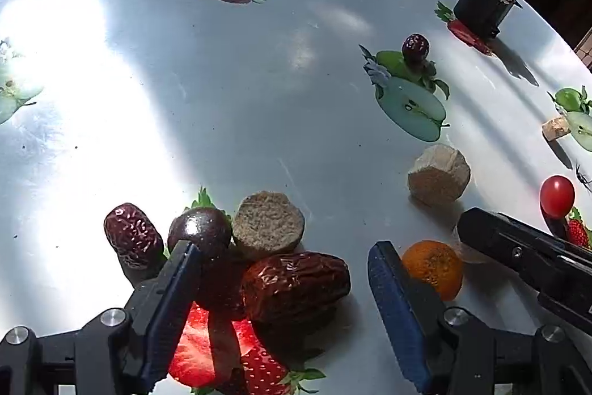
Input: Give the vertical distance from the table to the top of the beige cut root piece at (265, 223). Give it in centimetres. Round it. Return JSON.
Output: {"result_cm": 2}
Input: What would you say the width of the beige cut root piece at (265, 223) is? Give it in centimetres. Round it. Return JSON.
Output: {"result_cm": 3}
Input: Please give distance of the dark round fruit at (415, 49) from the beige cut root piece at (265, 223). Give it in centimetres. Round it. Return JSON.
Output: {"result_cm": 19}
